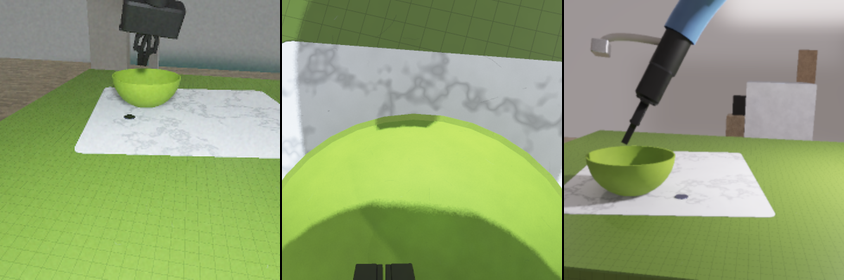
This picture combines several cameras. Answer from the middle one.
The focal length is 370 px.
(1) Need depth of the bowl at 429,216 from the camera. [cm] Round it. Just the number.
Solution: 24
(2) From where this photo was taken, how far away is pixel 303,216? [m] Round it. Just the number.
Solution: 0.21
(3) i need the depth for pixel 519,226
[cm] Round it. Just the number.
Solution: 22
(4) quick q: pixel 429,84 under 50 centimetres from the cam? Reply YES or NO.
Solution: YES
